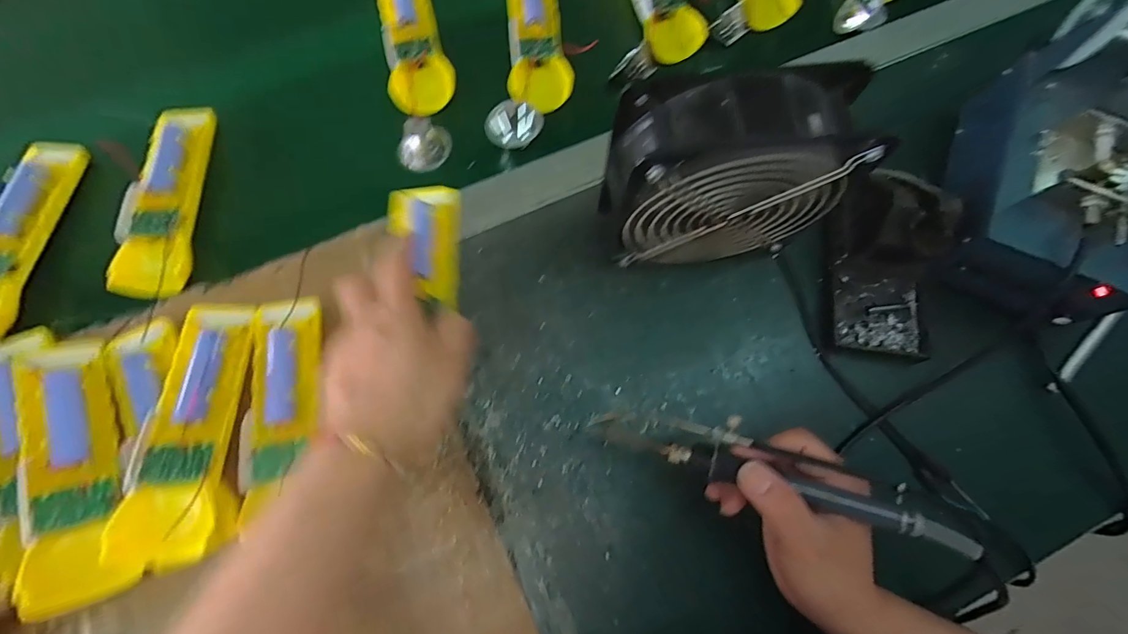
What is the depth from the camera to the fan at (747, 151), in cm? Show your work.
Edges: (605, 168), (897, 143)
Real size across the view: about 19.3 cm
Size in pixels = sqrt((897 - 605)^2 + (168 - 143)^2) = 293 px
Focal length: about 480 px
Distance from the camera = focal length * real size / size in pixels = 480 * 19.3 / 293 = 31.6 cm
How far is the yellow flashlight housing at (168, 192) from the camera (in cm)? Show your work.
Edges: (177, 108), (145, 299)
Real size across the view: about 15.4 cm
Size in pixels = sqrt((177 - 145)^2 + (299 - 108)^2) = 194 px
Distance from the camera = focal length * real size / size in pixels = 480 * 15.4 / 194 = 38.1 cm
